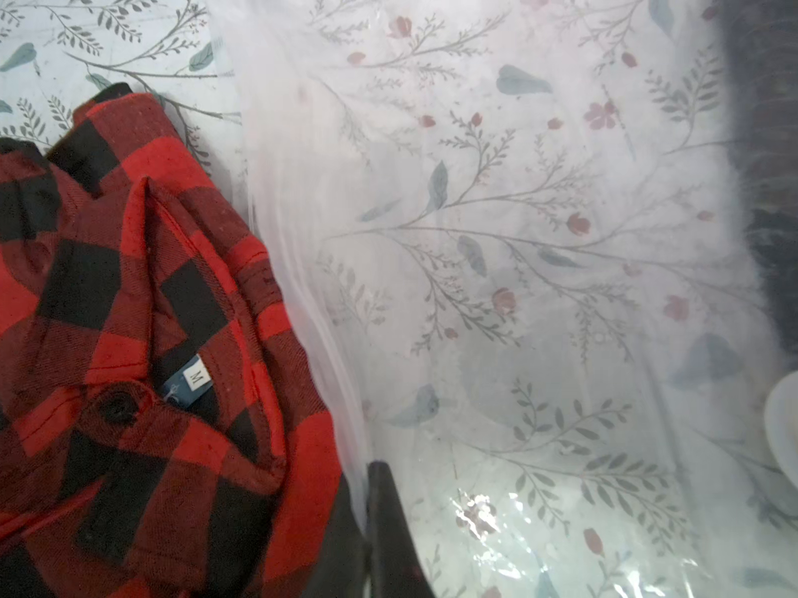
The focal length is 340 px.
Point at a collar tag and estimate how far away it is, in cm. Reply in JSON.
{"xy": [196, 377], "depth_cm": 16.2}
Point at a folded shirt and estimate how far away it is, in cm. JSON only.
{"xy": [21, 311], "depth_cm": 16.8}
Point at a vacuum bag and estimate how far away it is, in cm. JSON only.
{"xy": [512, 259], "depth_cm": 17.2}
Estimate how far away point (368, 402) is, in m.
0.167
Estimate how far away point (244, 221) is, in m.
0.196
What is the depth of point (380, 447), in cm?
16.2
